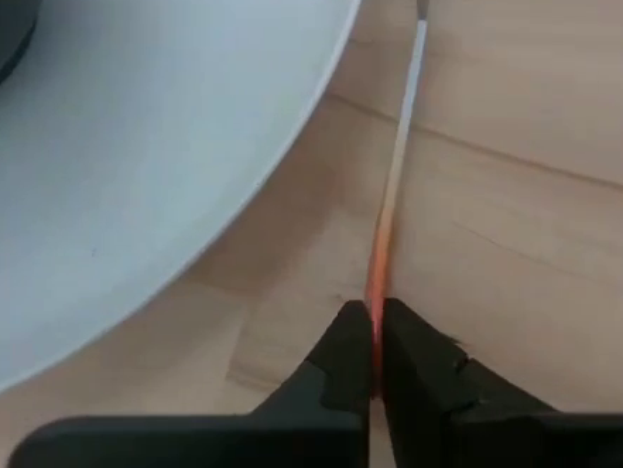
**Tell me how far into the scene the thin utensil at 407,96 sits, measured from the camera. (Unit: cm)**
12.4cm.

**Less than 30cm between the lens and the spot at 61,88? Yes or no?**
Yes.

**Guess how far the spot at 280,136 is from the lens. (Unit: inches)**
4.3in.

